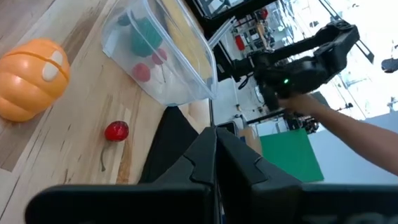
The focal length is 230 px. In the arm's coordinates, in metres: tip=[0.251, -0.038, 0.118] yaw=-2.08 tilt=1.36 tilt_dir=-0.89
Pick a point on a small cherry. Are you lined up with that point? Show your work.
Small cherry: at (116, 132)
Where the gripper would land, going straight down: (39, 197)
Offset right in the picture ≈ 0.034 m
Offset up in the picture ≈ 0.073 m
Picture right, in the arm's axes = (cos(yaw), sin(yaw)) = (cos(-2.08), sin(-2.08)) = (-0.487, -0.873)
Picture up, in the arm's axes = (-sin(yaw), cos(yaw)) = (0.873, -0.487)
Move = offset right · picture right + offset up · picture up = 0.034 · (-0.487, -0.873) + 0.073 · (0.873, -0.487) = (0.047, -0.065) m
Target = tip + move = (0.251, -0.038) + (0.047, -0.065) = (0.298, -0.103) m
Length of the move = √(0.047² + (-0.065)²) = 0.080 m
Lined up (within 0.02 m)? 0.080 ≥ 0.02, so no
